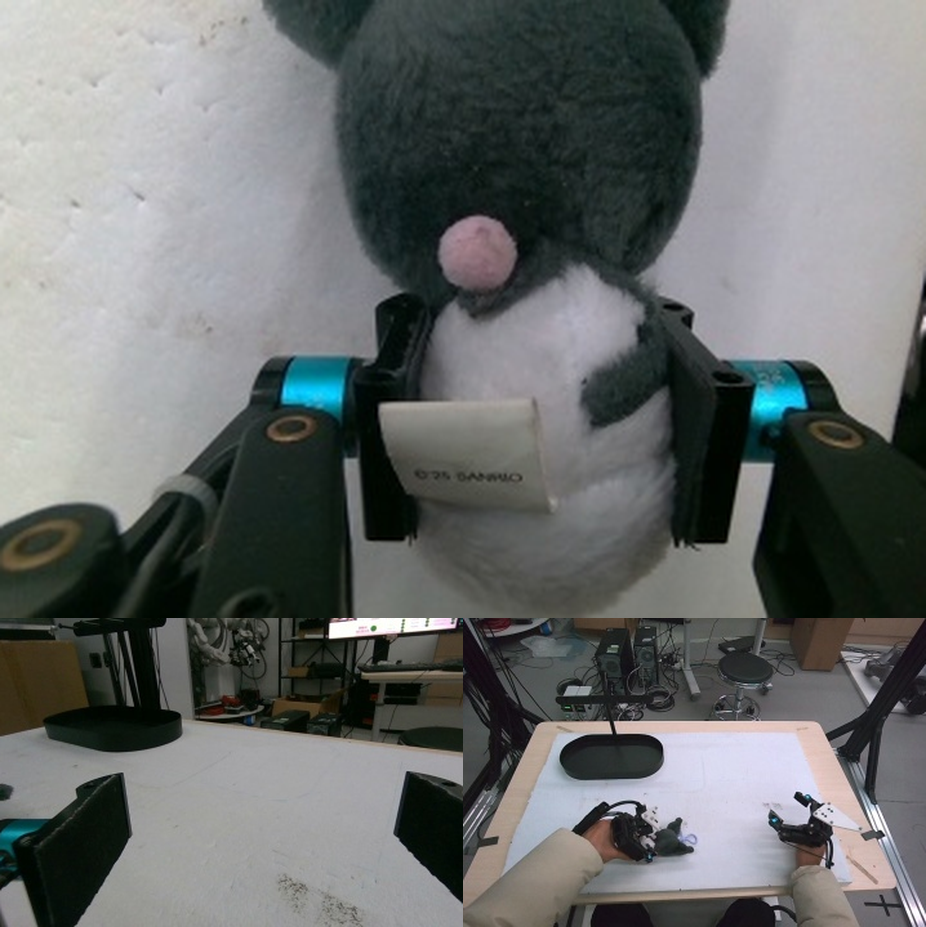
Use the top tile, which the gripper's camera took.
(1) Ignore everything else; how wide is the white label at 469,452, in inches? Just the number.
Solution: 0.8
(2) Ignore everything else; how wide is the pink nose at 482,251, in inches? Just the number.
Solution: 0.4
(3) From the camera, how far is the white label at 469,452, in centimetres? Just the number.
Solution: 7.3
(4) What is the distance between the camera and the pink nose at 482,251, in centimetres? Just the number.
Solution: 7.4
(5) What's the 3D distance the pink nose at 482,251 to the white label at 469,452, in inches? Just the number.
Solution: 1.0
